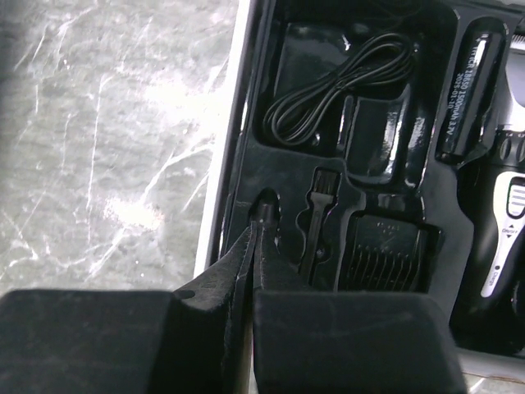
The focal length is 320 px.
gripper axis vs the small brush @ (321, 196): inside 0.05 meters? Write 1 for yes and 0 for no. 1
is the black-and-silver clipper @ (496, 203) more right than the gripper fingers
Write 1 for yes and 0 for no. 1
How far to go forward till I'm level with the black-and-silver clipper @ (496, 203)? Approximately 33 millimeters.
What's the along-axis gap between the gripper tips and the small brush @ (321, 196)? Approximately 35 millimeters.
